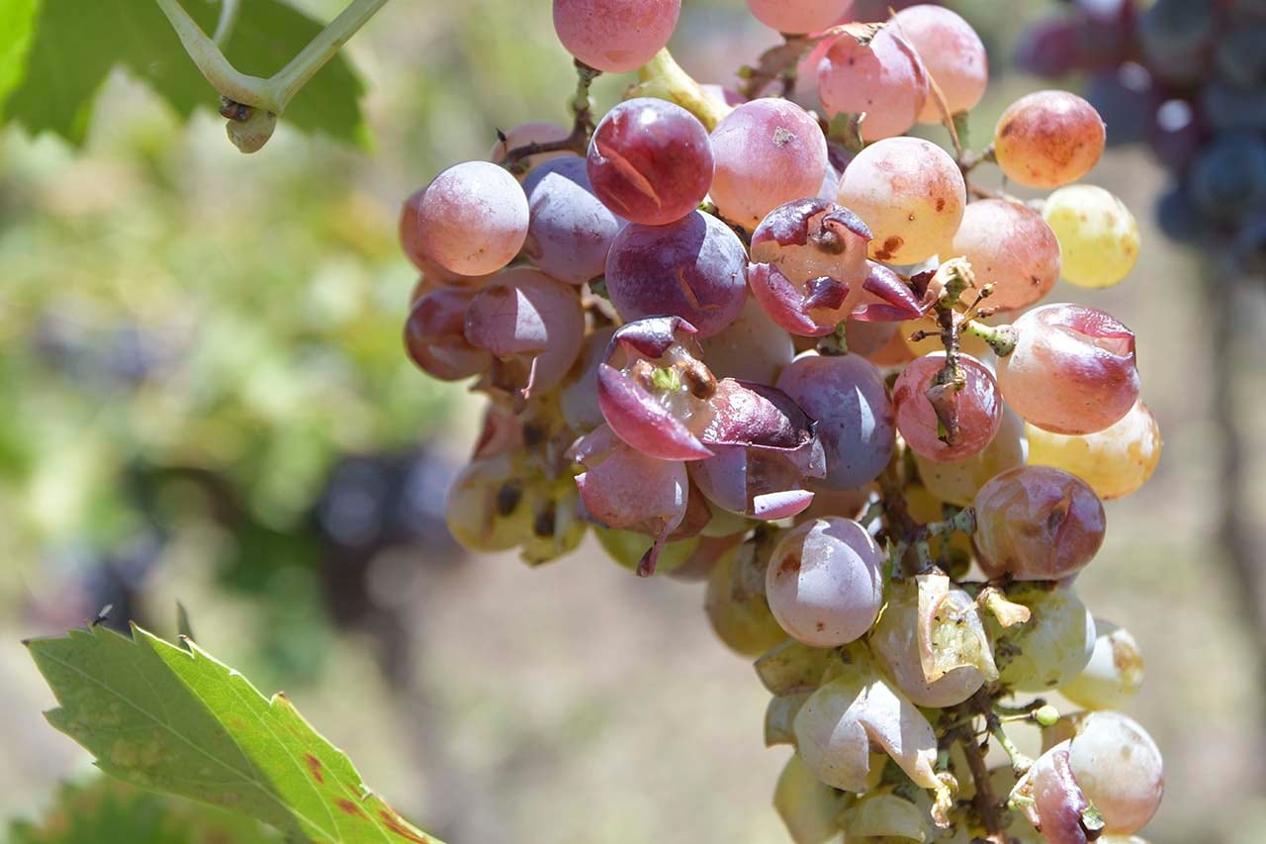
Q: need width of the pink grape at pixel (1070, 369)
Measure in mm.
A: Around 15 mm across.
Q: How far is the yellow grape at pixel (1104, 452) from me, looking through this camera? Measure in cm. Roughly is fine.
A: Roughly 22 cm.
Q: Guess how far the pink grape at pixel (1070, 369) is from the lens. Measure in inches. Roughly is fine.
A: 8 in or so.
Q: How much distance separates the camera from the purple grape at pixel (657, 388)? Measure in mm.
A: 197 mm.
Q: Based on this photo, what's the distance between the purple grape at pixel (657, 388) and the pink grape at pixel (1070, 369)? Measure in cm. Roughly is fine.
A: 5 cm
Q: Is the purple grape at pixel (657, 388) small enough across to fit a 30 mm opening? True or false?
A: True.
